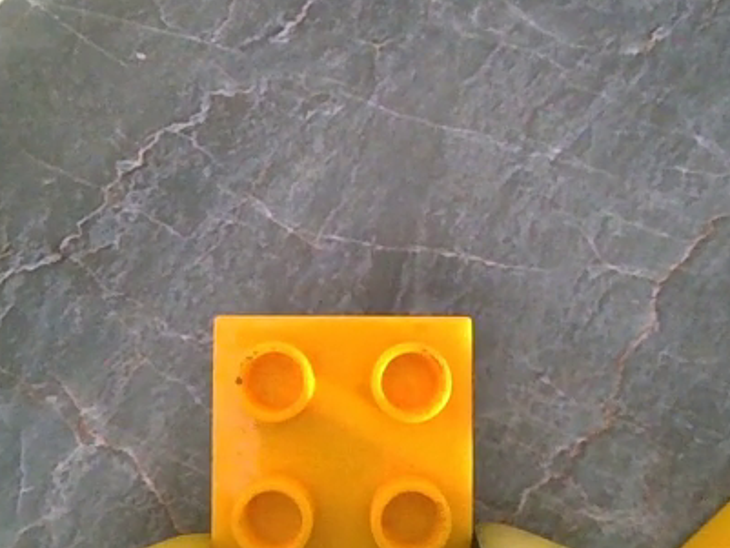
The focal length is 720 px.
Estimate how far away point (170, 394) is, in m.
0.097
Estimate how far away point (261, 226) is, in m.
0.098
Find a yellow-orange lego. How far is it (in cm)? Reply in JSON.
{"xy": [341, 523], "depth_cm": 8.4}
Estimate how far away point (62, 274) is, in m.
0.099
